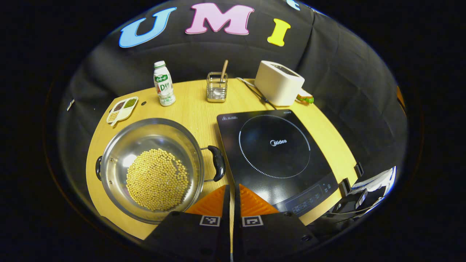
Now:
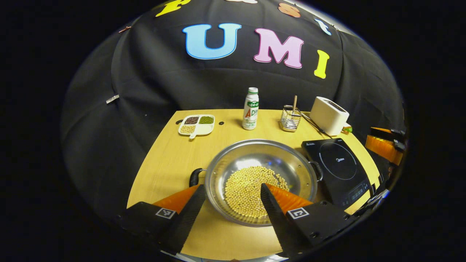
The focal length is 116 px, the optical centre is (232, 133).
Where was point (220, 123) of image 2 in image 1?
[143, 103]
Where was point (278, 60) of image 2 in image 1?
[216, 29]
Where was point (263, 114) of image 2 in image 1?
[192, 86]
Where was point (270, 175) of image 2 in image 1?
[169, 162]
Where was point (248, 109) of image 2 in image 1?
[157, 85]
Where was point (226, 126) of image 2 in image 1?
[146, 106]
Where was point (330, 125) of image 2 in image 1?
[276, 92]
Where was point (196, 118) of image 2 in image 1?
[123, 103]
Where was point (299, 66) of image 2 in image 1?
[245, 32]
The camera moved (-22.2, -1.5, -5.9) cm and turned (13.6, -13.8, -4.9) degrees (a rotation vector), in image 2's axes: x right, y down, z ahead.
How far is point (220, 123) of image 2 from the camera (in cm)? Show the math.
Match in image 1: (143, 103)
Lens distortion: too large to triangulate
Depth ~ 56.7 cm
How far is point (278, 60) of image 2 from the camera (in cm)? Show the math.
Match in image 1: (216, 29)
Lens distortion: too large to triangulate
Depth ~ 56.0 cm
